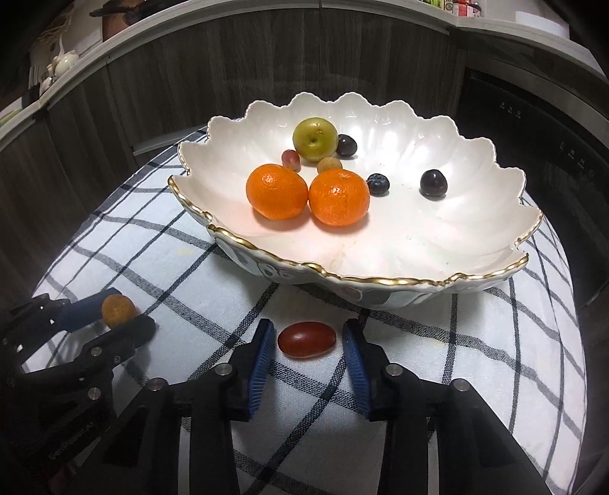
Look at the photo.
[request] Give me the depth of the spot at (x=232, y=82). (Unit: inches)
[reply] 17.6 inches
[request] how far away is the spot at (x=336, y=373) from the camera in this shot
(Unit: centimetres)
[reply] 11.3 centimetres
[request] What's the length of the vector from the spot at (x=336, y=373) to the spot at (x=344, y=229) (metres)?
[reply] 0.101 metres
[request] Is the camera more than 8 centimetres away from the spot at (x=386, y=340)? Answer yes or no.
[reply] Yes
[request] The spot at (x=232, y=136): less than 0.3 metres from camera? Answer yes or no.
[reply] Yes
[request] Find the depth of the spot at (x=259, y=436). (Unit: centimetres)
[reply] 9.0 centimetres
